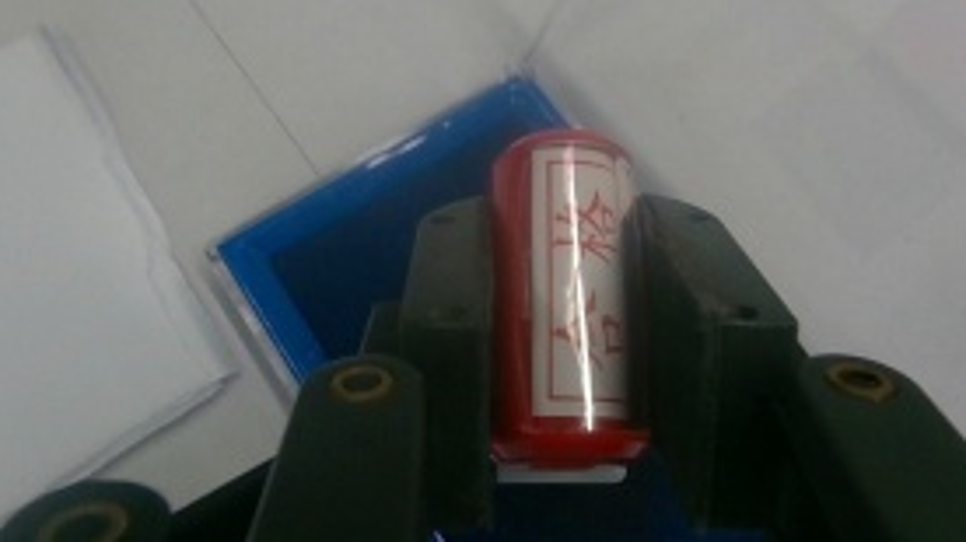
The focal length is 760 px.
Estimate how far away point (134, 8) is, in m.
0.202
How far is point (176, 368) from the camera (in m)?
0.164
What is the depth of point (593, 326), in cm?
9.1
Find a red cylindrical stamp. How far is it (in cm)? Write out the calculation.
Location: (561, 176)
Edges: (566, 130), (570, 466)
Size in the image = √((570 - 566)² + (466 - 130)²) = 336 px
Real size ≈ 4.1 cm
Depth = focal length · real size / size in the image = 760 · 4.1 / 336 = 9.3 cm
